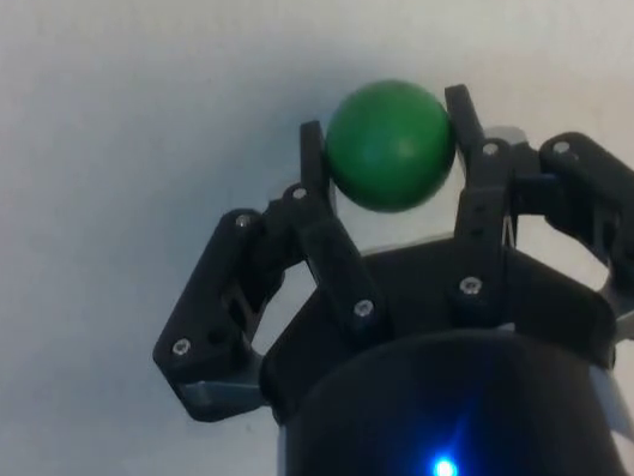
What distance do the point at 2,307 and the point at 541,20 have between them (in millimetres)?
293

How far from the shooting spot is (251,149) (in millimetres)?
320

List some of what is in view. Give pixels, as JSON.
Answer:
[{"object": "small green ball", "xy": [388, 145]}]

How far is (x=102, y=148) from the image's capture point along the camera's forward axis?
1.044 ft

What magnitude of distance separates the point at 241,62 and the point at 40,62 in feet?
0.264

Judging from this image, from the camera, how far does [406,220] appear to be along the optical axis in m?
0.348

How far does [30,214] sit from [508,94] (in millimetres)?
222

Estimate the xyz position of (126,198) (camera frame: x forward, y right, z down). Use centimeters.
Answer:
(33.6, -8.8, -1.8)

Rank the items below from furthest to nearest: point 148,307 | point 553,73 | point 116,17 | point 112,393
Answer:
point 112,393 > point 148,307 > point 553,73 > point 116,17

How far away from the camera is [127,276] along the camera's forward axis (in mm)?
368

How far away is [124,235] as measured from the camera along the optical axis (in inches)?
13.81

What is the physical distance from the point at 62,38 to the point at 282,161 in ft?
0.335

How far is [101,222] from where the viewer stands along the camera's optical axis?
0.345 metres

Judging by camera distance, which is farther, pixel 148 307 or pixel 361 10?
pixel 148 307

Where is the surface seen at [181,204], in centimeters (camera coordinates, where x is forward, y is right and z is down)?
(33.9, -6.3, -1.6)

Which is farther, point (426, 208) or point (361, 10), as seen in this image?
point (426, 208)

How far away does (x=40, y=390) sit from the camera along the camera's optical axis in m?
0.424

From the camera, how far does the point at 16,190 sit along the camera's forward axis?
1.088 ft
